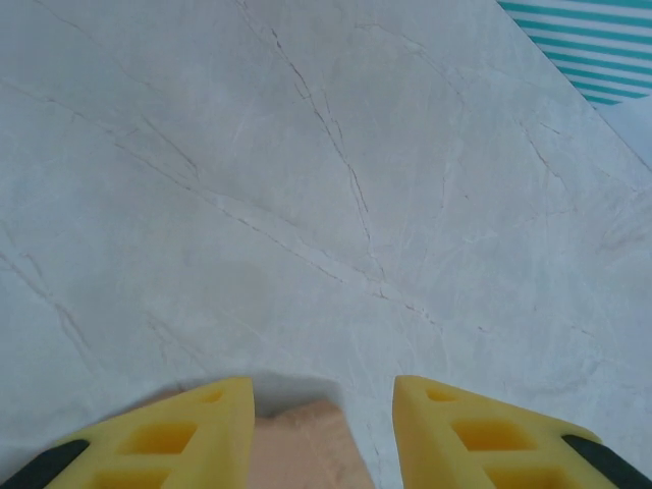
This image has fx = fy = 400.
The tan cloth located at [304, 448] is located eight centimetres from the end effector's fingertips.
